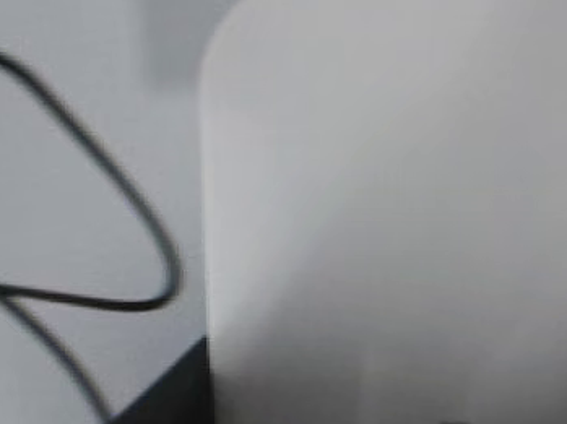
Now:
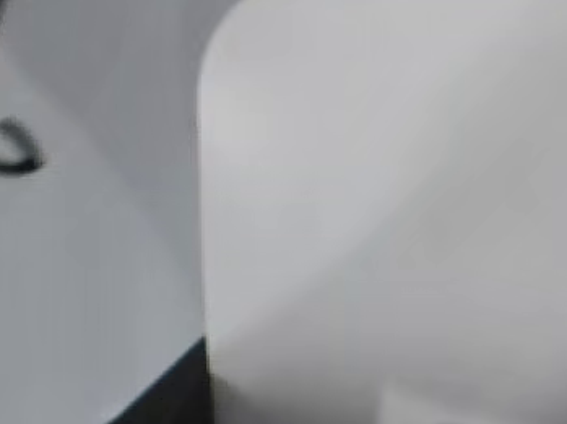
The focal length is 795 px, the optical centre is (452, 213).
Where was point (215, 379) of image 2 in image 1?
on the gripper
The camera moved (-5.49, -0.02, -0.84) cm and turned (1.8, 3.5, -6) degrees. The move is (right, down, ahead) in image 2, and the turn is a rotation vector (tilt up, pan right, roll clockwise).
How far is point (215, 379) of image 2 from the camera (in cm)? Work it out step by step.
Same point in image 1: it moves with the camera, so can't triangulate
Estimated depth ≈ 10.1 cm
